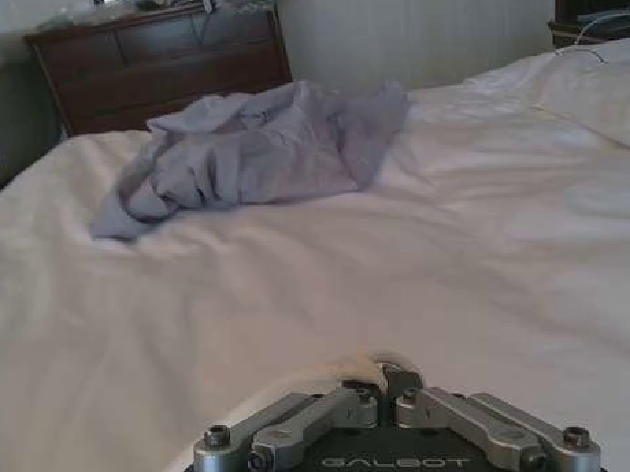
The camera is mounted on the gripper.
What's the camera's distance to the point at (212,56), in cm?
Around 264.9 centimetres.
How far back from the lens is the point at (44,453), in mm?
About 381 millimetres from the camera.
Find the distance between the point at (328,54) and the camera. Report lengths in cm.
313.1 centimetres.
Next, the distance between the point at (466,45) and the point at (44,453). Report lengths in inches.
I'd say 126.8 inches.
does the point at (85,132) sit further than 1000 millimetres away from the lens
Yes.
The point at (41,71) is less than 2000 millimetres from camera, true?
No.
